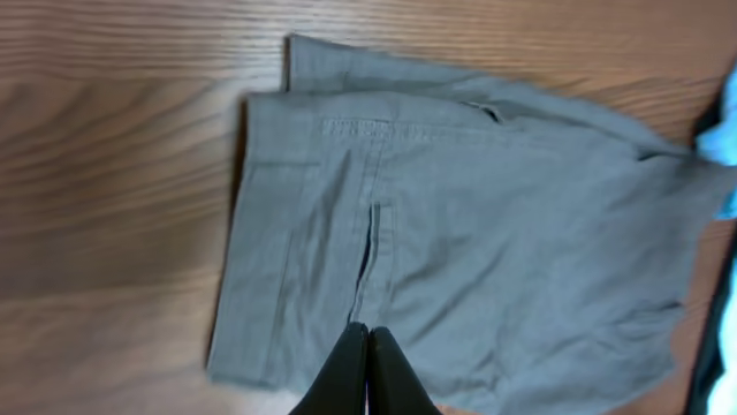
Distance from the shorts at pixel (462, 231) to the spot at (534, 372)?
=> Approximately 184 mm.
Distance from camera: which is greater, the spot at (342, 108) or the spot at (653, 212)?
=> The spot at (653, 212).
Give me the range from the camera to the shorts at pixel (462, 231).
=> Approximately 319 mm.
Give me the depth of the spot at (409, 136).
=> Approximately 272 mm.
